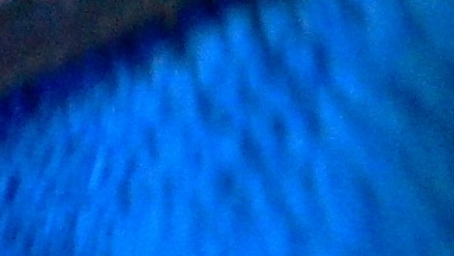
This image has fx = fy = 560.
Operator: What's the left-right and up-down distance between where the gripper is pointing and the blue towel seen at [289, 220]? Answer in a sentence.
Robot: The move is 0.004 m to the right and 0.040 m up.
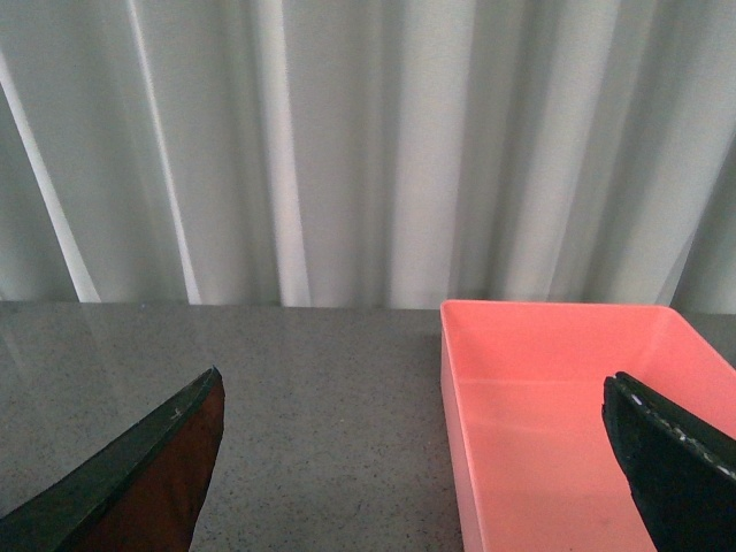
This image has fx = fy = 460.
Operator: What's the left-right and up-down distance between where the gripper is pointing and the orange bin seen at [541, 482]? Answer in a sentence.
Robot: The move is 0.143 m to the right and 0.282 m down.
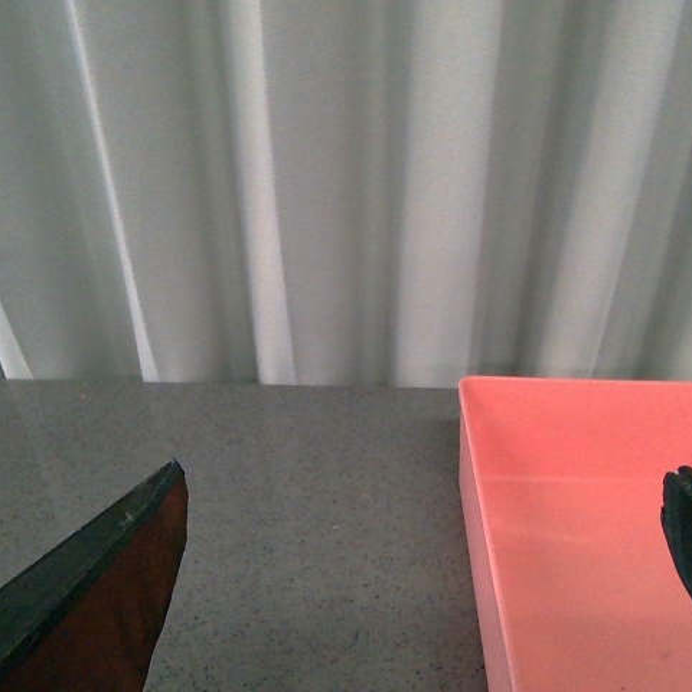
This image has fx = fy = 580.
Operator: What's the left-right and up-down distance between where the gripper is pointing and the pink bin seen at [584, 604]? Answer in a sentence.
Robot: The move is 0.143 m to the right and 0.282 m down.
